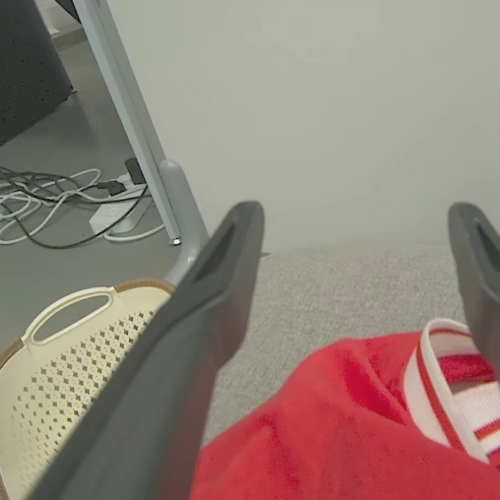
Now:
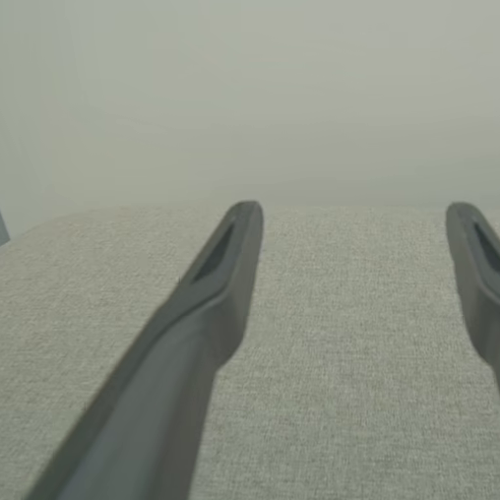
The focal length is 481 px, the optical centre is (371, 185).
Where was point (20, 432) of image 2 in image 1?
out of view
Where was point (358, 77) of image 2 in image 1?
out of view
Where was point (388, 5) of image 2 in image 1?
out of view
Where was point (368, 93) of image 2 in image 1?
out of view
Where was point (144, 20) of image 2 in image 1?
out of view
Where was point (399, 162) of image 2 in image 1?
out of view
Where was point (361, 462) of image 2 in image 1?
out of view
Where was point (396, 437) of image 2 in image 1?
out of view
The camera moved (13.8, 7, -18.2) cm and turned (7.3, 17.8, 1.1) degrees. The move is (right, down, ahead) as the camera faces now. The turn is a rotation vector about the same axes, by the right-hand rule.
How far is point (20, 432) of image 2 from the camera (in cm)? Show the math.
In image 1: out of view, so can't triangulate
Depth ≈ 22.6 cm
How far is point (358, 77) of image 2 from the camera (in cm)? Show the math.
In image 1: out of view, so can't triangulate
Depth ≈ 67.2 cm
